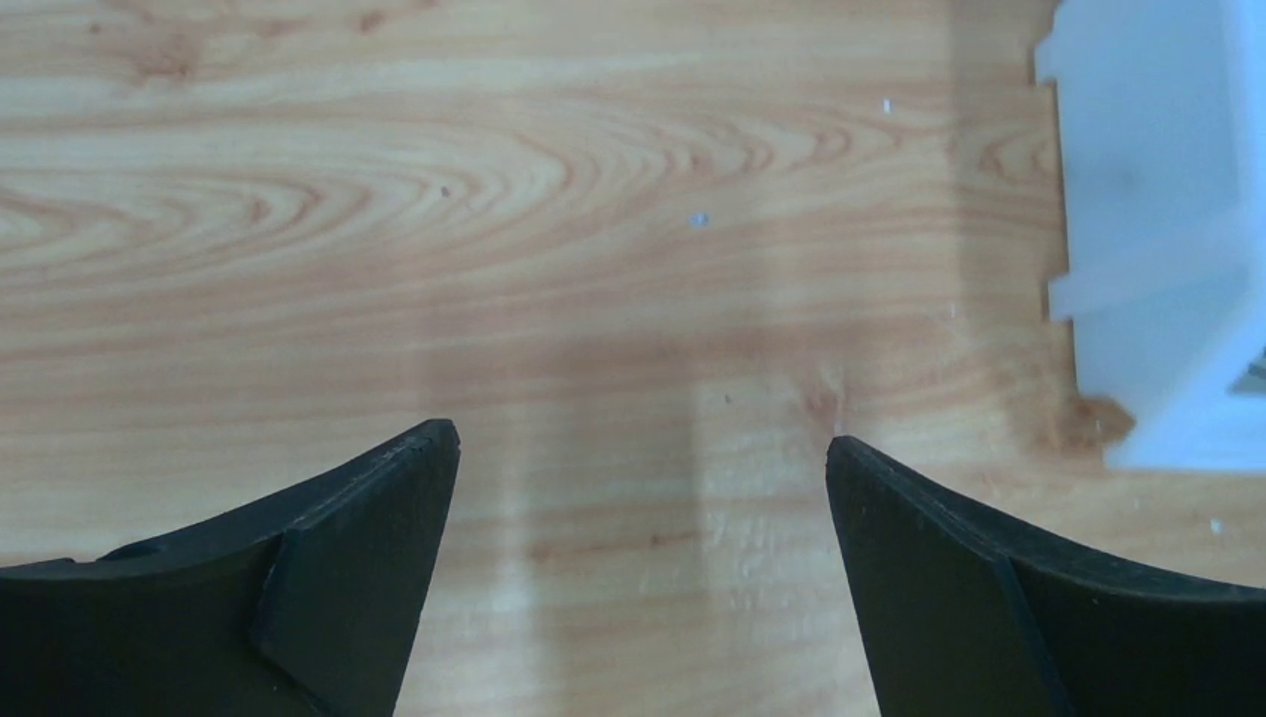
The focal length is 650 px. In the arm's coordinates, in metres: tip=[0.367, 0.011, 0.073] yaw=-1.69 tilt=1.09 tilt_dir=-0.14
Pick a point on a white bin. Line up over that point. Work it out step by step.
White bin: at (1153, 63)
Going straight down, the gripper lands at: (634, 462)
Offset right in the picture ≈ 0.150 m
Offset up in the picture ≈ 0.119 m
Picture right, in the arm's axes = (cos(yaw), sin(yaw)) = (cos(-1.69), sin(-1.69)) = (-0.119, -0.993)
Picture up, in the arm's axes = (-sin(yaw), cos(yaw)) = (0.993, -0.119)
Move = offset right · picture right + offset up · picture up = 0.150 · (-0.119, -0.993) + 0.119 · (0.993, -0.119) = (0.100, -0.163) m
Target = tip + move = (0.367, 0.011) + (0.100, -0.163) = (0.467, -0.152) m
Distance to move = √(0.100² + (-0.163)²) = 0.191 m
Lined up before the move (within 0.02 m)? 0.191 ≥ 0.02, so no
